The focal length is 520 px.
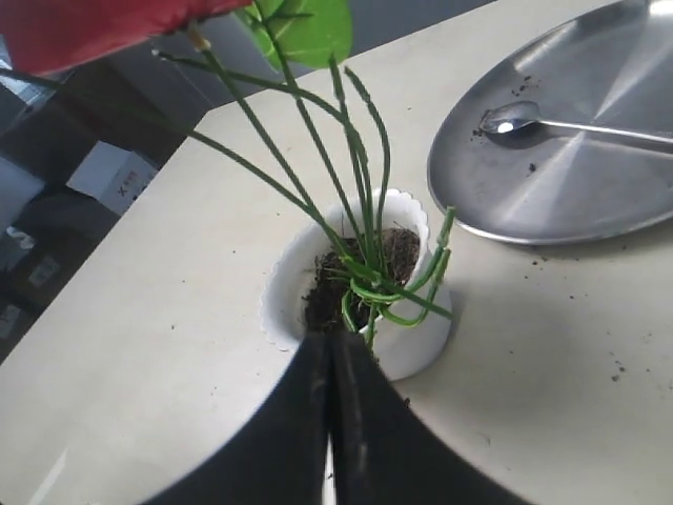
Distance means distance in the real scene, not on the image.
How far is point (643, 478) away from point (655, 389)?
0.042 metres

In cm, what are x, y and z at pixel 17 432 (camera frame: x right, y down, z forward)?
(-38.8, 24.6, 63.6)

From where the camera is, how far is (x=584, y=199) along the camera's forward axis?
13.14 inches

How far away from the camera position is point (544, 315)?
0.308 m

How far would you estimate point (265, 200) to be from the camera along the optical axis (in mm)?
636

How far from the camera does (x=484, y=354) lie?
314 mm

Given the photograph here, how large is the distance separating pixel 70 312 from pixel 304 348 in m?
0.802

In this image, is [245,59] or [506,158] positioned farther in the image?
[245,59]

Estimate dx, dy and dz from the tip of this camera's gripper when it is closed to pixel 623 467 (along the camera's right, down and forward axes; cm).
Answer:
(12.9, 7.4, 11.4)

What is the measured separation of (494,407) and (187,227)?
0.544 meters

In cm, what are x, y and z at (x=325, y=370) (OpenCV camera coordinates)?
(-0.2, 2.6, 9.6)

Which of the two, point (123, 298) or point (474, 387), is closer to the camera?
point (474, 387)

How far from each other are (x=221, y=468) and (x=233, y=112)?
0.950 m

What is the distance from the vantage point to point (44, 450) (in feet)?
1.849

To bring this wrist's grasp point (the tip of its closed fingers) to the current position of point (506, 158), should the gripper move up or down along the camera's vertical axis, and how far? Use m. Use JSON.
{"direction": "up", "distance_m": 0.088}

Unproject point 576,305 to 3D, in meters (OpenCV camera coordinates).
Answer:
(0.139, 0.043, 0.301)

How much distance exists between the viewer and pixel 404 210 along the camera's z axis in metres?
0.312

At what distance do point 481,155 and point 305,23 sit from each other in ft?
0.885

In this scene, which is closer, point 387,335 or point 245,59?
point 387,335

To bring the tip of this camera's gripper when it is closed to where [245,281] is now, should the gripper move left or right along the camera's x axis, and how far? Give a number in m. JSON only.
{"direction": "left", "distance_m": 0.093}

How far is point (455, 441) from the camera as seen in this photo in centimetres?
28.9

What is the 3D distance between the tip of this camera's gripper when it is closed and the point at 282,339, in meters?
0.179

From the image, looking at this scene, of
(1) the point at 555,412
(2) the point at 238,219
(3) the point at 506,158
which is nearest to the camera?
(1) the point at 555,412

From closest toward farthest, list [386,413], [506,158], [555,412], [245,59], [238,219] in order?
[386,413]
[555,412]
[506,158]
[238,219]
[245,59]

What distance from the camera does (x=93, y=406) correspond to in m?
0.561

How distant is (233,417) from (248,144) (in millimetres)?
480

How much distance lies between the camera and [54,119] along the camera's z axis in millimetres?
1727
